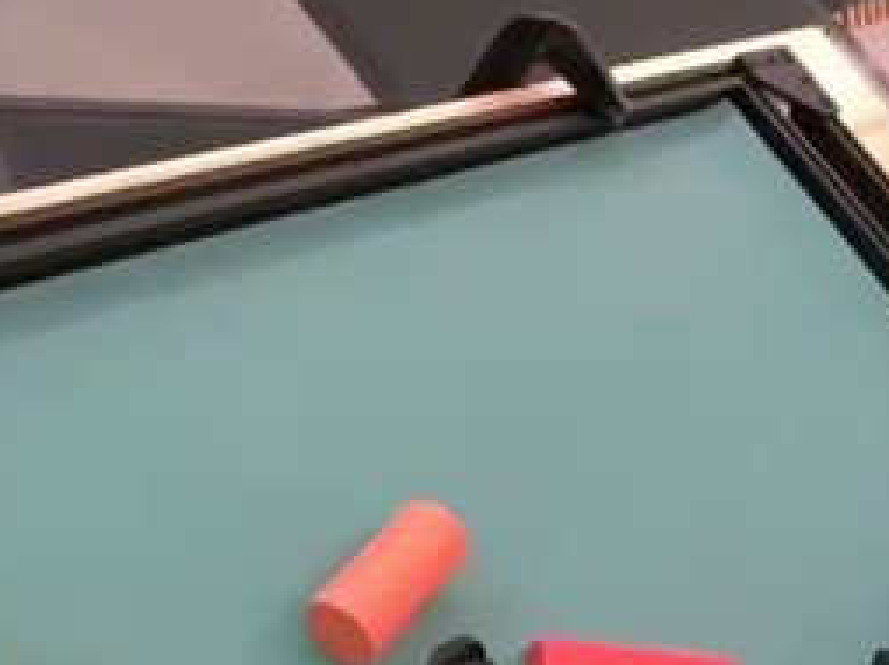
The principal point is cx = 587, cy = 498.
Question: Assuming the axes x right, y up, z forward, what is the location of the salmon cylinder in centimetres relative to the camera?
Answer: (-6.8, -2.8, 39.3)

